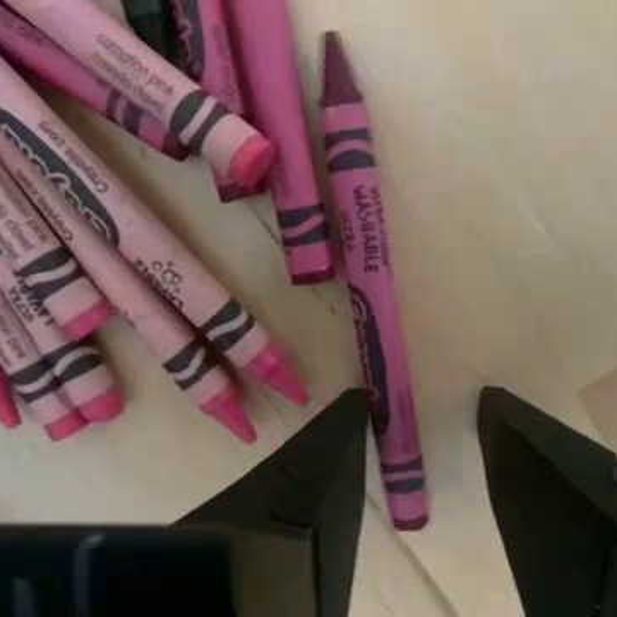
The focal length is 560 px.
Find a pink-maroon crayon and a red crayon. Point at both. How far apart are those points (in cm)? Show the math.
Pink-maroon crayon: at (348, 134), depth ≈ 9.2 cm
Red crayon: at (206, 57), depth ≈ 8.7 cm
Offset across the image ≈ 2.5 cm
Depth offset = 9.2 - 8.7 = 0.5 cm
Distance = √(offset across the image² + depth offset²) = √(2.5² + 0.5²) = 2.5 cm
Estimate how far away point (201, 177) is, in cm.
9.7
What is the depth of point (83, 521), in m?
0.119
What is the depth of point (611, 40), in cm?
9.0
